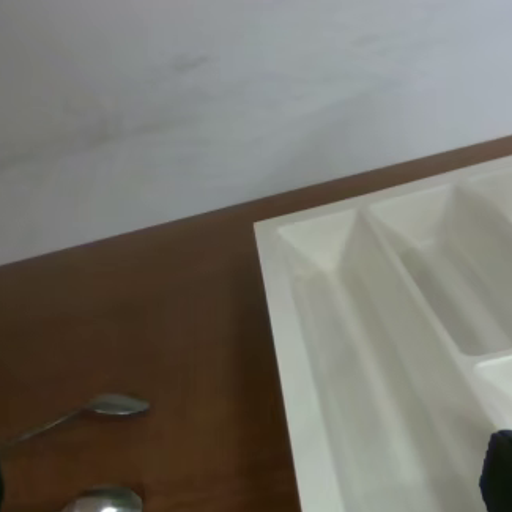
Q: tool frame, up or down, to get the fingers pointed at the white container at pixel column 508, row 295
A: down
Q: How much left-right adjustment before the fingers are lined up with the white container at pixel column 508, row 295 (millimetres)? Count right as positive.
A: +182
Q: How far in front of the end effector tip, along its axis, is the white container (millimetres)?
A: 243
